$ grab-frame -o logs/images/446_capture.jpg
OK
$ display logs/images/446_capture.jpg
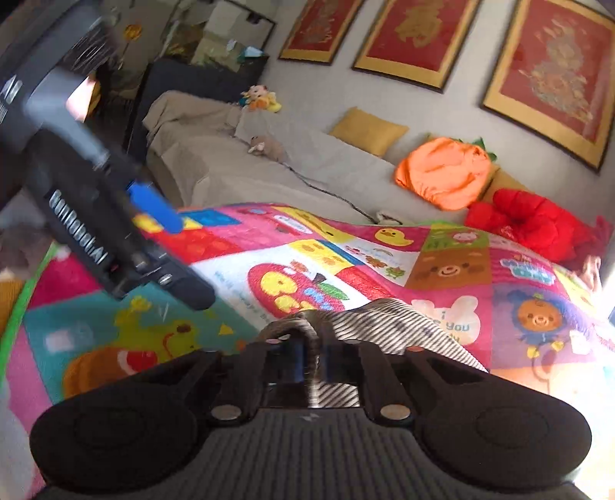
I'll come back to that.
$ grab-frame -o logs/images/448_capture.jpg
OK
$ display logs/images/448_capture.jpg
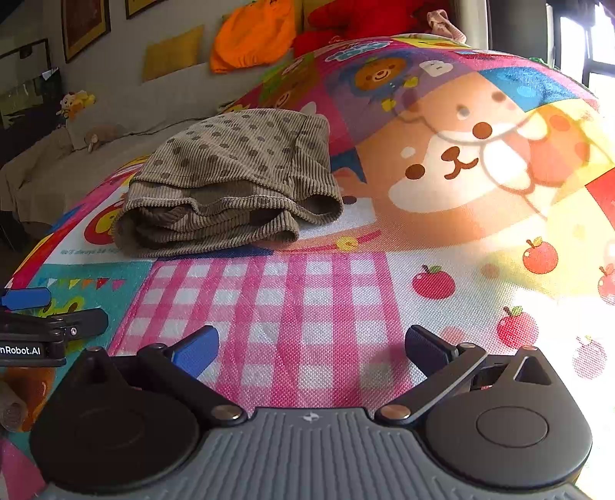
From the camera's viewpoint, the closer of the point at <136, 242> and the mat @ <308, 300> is the mat @ <308, 300>.
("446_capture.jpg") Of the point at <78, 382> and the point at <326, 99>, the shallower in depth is the point at <78, 382>.
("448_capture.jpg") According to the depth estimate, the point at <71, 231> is 1 ft from the camera.
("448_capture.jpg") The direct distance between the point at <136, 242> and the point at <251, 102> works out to 2 ft.
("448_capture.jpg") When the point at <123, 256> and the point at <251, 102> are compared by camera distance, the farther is the point at <251, 102>.
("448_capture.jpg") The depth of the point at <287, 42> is 3 ft.
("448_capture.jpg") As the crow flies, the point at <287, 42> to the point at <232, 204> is 3 ft.
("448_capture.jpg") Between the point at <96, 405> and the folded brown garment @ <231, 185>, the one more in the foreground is the point at <96, 405>.
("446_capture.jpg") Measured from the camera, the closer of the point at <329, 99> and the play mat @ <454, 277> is the play mat @ <454, 277>.
